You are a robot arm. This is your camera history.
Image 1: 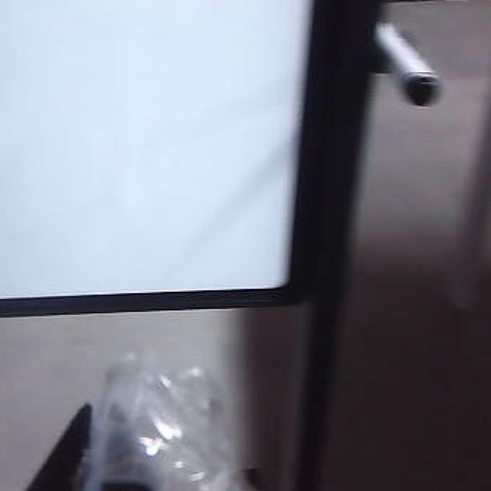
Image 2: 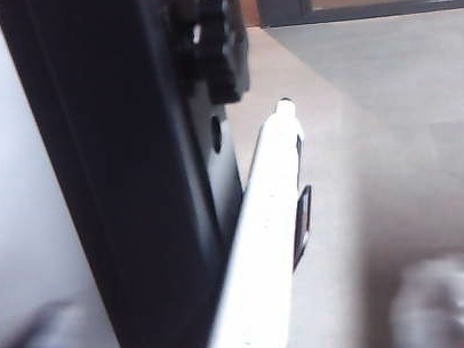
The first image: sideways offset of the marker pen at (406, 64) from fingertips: 13.9 centimetres right.
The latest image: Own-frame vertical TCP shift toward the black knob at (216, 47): Up.
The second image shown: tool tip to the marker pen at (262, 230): 2.8 centimetres.
